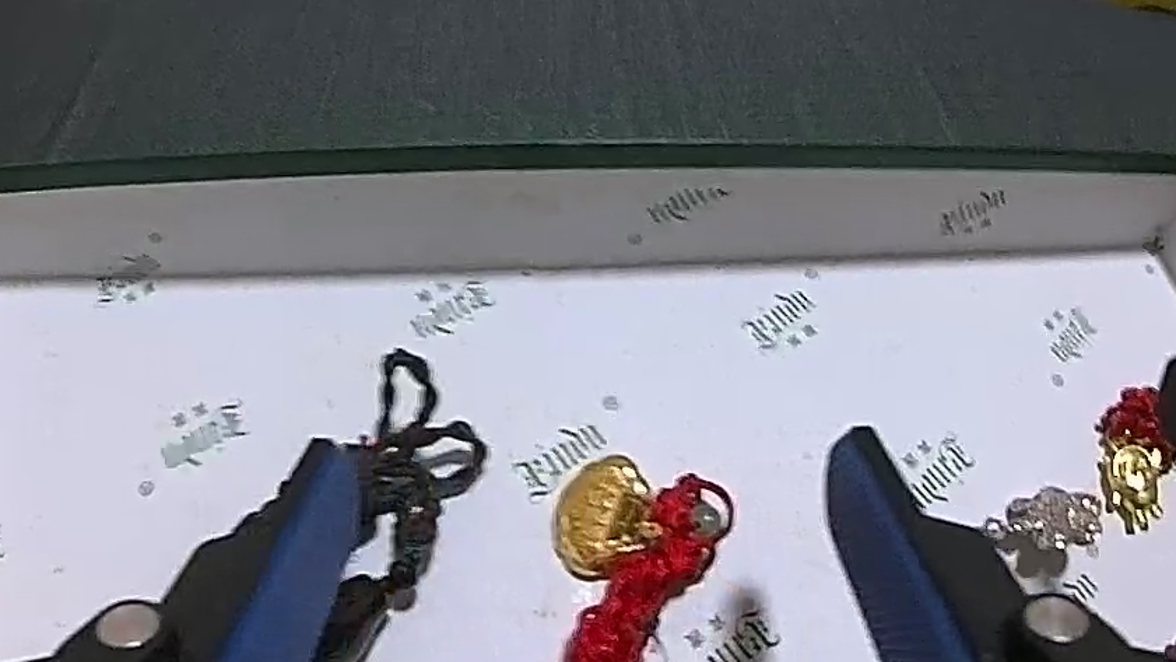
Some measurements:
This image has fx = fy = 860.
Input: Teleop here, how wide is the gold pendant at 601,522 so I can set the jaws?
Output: about 2.0 cm
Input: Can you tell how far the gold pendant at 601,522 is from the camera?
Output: about 14.3 cm
